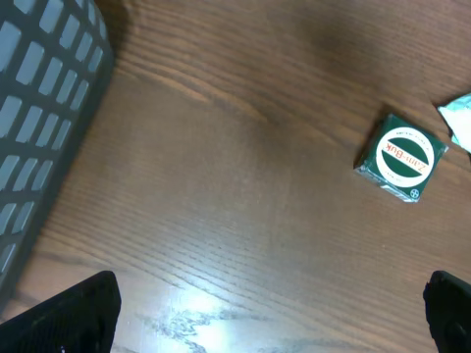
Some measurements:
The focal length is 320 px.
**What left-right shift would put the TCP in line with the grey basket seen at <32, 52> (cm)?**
14.4 centimetres to the left.

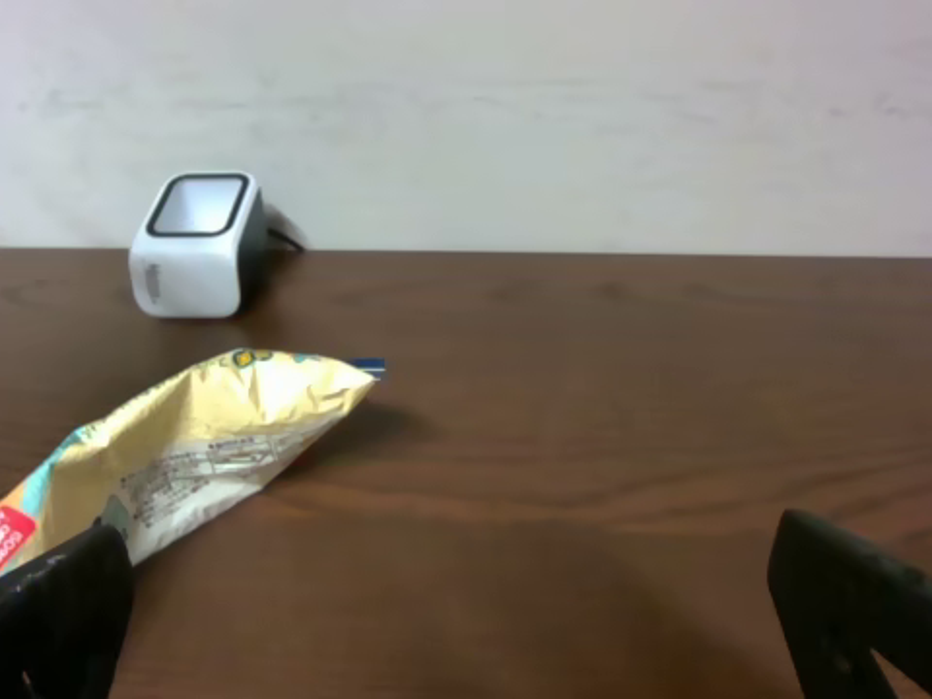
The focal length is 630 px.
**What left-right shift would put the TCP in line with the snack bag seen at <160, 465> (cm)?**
12.5 centimetres to the left.

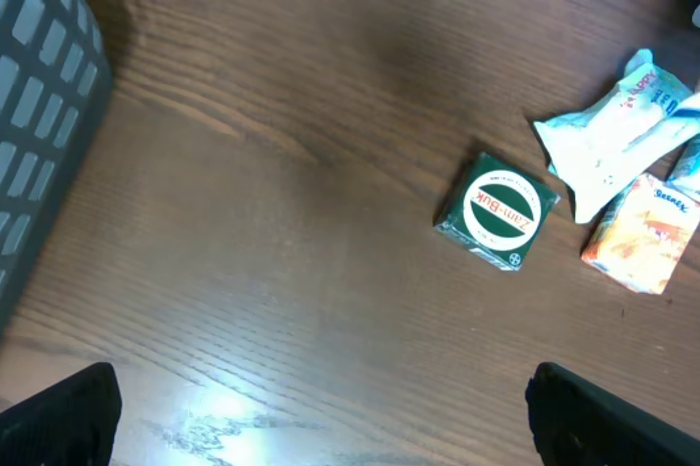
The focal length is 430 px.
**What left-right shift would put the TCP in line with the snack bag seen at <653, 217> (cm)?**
23.6 centimetres to the right.

